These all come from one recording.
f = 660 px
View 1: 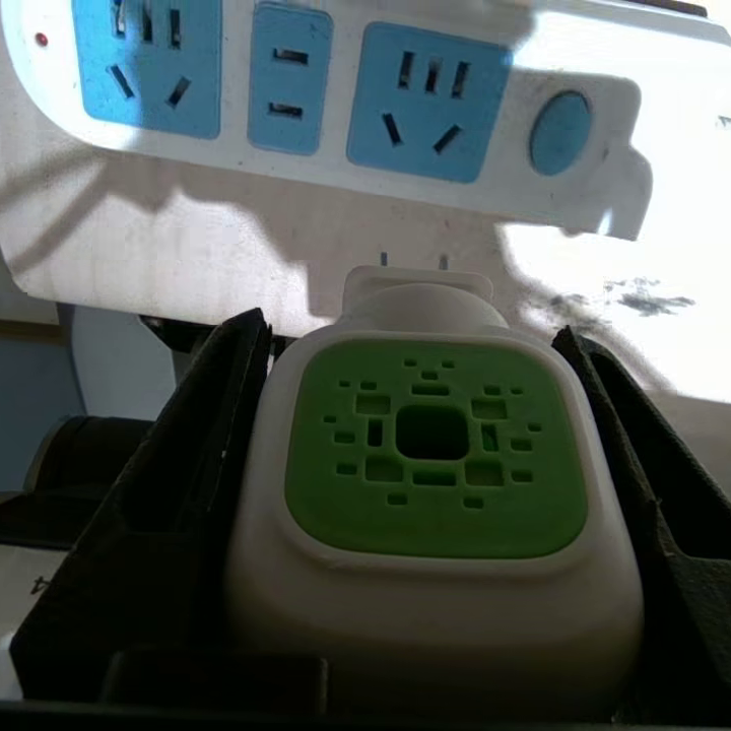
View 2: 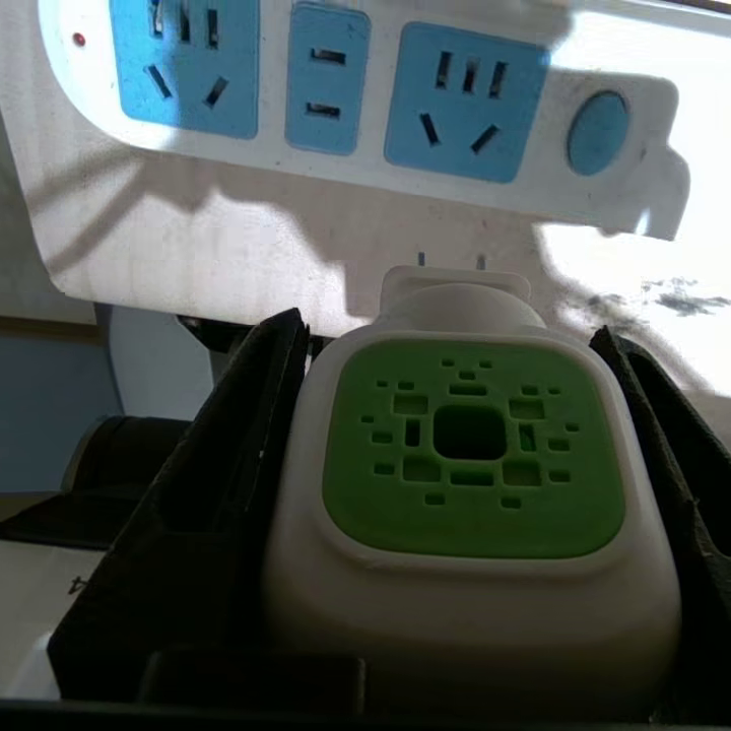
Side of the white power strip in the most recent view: right.
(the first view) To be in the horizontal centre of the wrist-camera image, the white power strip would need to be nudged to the left.
